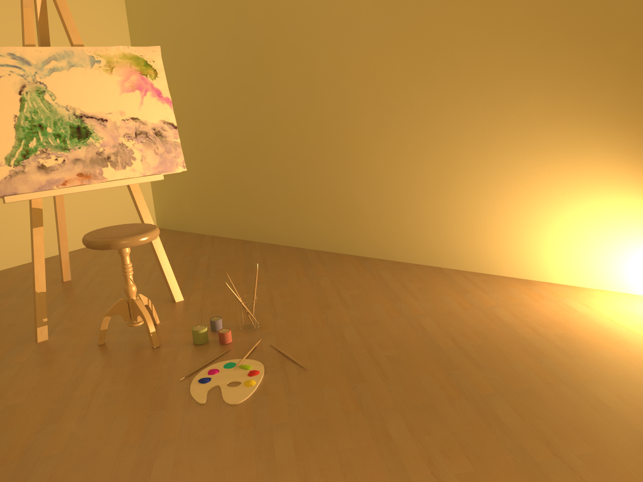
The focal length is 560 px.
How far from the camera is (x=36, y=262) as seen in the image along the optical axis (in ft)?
9.20

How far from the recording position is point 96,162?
294 cm

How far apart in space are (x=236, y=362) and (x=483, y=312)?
1259 millimetres

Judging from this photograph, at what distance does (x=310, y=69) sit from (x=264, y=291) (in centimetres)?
156

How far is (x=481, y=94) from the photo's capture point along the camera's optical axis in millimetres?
3137

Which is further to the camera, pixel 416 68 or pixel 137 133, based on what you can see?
pixel 416 68

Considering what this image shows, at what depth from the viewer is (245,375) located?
2.32m

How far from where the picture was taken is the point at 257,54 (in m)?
4.03

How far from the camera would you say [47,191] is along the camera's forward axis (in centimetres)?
277

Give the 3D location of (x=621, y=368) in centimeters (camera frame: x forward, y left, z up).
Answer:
(220, -118, -50)

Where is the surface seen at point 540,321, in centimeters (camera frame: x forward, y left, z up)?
(266, -105, -39)

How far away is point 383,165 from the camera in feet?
11.9

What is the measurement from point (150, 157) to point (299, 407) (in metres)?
1.74

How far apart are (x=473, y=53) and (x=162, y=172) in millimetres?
1869

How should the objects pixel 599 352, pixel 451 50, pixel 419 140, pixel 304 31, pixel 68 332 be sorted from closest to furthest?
pixel 599 352
pixel 68 332
pixel 451 50
pixel 419 140
pixel 304 31

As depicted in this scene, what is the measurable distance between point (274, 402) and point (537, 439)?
93 centimetres

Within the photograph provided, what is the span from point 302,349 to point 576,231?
1.63 meters

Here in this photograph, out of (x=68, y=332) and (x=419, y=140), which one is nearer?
(x=68, y=332)

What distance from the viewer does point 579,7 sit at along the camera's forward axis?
9.02 feet

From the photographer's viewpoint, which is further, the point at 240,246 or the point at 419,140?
the point at 240,246

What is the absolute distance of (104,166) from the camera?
296 cm

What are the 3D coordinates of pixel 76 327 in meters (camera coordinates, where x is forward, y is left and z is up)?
(2.96, 1.30, -0.46)

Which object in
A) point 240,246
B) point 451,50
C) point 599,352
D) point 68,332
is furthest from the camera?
point 240,246
